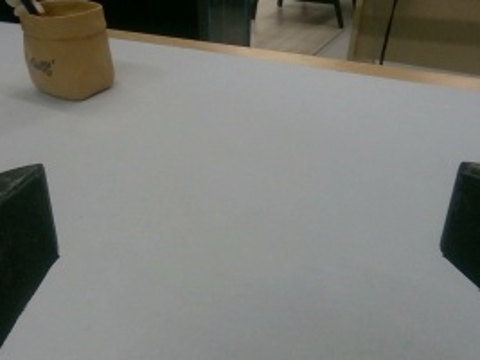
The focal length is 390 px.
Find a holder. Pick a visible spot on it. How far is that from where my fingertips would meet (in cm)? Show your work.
Where the fingertips would meet: pixel (251, 209), depth: about 11.2 cm
Holder: pixel (67, 47), depth: about 34.4 cm
Ahead = object depth - fingertip depth = 34.4 - 11.2 = 23.2 cm
Right of the fingertips: about -14.4 cm
Down from the fingertips: about -13.0 cm
Distance = sqrt(ahead^2 + right^2 + down^2) = sqrt(23.2^2 + (-14.4)^2 + (-13.0)^2) = 30.2 cm
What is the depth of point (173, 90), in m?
0.392
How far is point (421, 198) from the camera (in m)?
0.239
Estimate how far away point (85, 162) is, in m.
0.285
